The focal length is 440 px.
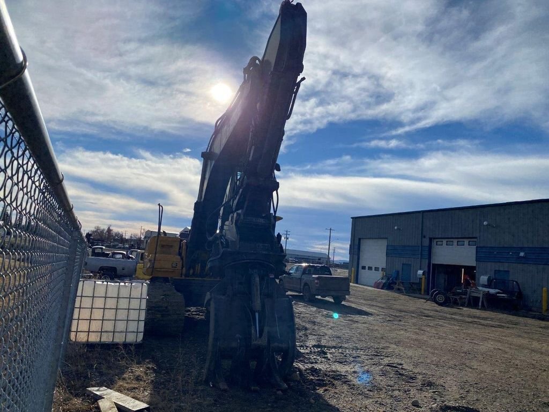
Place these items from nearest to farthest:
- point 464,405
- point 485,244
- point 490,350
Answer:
1. point 464,405
2. point 490,350
3. point 485,244

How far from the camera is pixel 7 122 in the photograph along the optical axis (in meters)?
1.34

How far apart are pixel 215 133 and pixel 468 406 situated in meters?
7.74

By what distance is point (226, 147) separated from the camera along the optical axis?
9727mm

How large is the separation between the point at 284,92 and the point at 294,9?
1.32 m

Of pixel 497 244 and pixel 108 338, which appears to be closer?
pixel 108 338

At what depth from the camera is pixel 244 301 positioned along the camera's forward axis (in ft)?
23.5

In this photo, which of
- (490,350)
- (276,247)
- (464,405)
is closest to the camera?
(464,405)

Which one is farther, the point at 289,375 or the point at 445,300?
the point at 445,300

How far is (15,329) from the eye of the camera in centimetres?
184

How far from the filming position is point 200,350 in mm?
8789

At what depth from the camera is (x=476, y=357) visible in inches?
395

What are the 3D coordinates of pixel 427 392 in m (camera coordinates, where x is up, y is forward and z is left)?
(-3.00, 7.04, -2.46)

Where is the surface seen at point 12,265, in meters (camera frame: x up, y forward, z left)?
(-0.21, 1.57, 0.94)

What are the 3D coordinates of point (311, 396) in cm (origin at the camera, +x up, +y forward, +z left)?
(-284, 655, -55)

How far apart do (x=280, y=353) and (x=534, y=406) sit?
3983 mm

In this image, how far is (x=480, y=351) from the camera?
425 inches

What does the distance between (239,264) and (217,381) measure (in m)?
1.88

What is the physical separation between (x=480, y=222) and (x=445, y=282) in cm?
575

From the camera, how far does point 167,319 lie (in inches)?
378

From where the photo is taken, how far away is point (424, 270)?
32.3m

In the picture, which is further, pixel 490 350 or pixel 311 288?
pixel 311 288

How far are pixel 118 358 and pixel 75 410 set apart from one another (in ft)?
7.59
